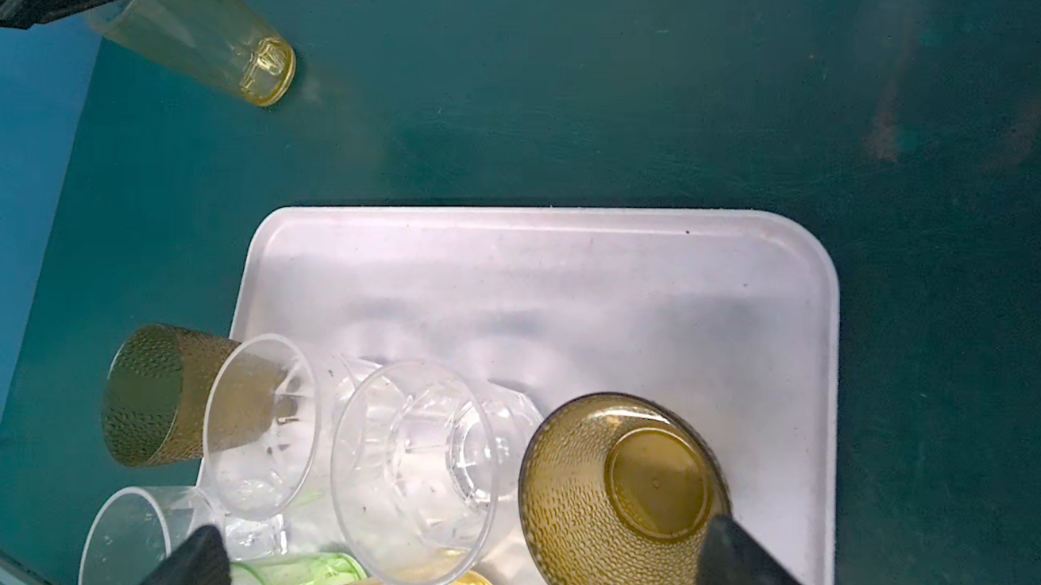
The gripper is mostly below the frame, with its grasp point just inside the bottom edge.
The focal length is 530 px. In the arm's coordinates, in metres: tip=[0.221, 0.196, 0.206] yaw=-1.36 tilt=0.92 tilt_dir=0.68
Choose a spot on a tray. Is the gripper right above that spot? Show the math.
Tray: at (681, 308)
Going straight down, the gripper lands at: (654, 477)
Error right in the picture ≈ 0.022 m
Error up in the picture ≈ 0.074 m
Picture right, in the arm's axes = (cos(yaw), sin(yaw)) = (cos(-1.36), sin(-1.36)) = (0.209, -0.978)
Picture up, in the arm's axes = (-sin(yaw), cos(yaw)) = (0.978, 0.209)
Move = error right × picture right + error up × picture up = 0.022 × (0.209, -0.978) + 0.074 × (0.978, 0.209) = (0.077, -0.006) m
Target = tip + move = (0.221, 0.196) + (0.077, -0.006) = (0.298, 0.190) m
Distance to move = √(0.077² + (-0.006)²) = 0.077 m
Lined up (within 0.02 m)? 0.077 ≥ 0.02, so no
